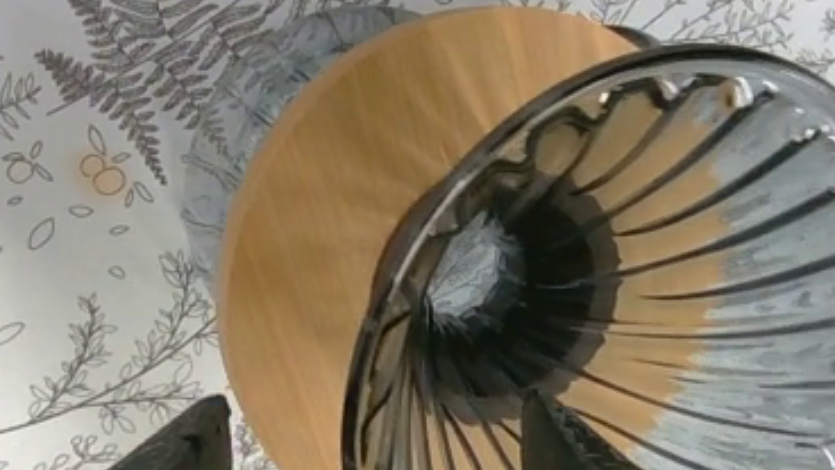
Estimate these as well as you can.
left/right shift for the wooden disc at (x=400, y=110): right by 5 millimeters
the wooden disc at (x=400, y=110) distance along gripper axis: 58 millimeters
